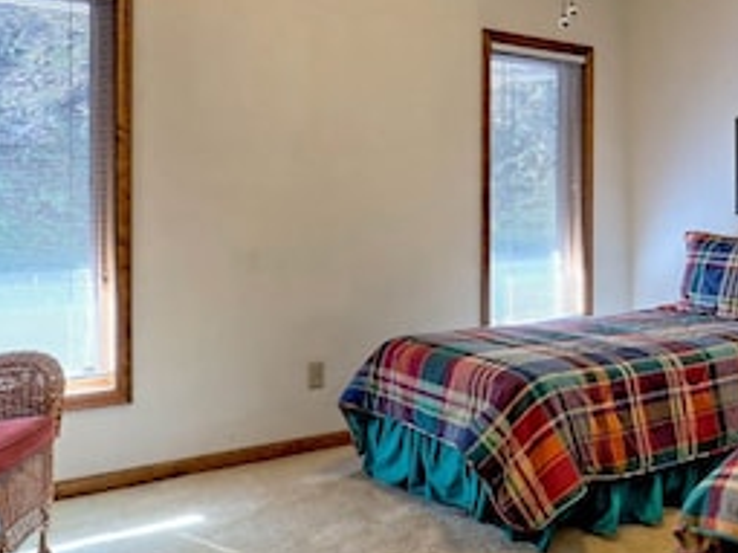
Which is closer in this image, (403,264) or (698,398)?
(698,398)

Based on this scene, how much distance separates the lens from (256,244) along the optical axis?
4.19 meters

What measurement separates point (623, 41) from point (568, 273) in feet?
4.79

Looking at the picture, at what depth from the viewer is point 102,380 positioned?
391 cm

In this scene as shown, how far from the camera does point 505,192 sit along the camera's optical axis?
502 cm

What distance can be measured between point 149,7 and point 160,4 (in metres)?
0.05

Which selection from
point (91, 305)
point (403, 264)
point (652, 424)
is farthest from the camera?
point (403, 264)

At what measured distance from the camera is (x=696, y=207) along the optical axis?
496 centimetres

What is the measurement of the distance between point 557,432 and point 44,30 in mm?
2532

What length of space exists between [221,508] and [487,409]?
114 cm

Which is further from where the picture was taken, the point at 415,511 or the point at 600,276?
the point at 600,276

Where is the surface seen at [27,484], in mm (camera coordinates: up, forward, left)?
(-613, 2906, 1004)

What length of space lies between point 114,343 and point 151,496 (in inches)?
25.0

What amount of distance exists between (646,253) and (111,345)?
3088mm

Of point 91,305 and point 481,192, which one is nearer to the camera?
point 91,305

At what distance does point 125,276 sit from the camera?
3.87 meters

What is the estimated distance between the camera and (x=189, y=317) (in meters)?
4.05

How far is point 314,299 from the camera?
4.36m

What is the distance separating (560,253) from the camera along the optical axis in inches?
207

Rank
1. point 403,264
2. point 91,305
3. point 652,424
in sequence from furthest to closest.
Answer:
1. point 403,264
2. point 91,305
3. point 652,424

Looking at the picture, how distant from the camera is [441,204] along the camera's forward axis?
4699 millimetres

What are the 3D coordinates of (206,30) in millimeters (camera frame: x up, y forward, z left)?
(1078, 3985, 691)

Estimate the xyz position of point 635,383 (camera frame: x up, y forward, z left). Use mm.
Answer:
(-393, 3296, -993)
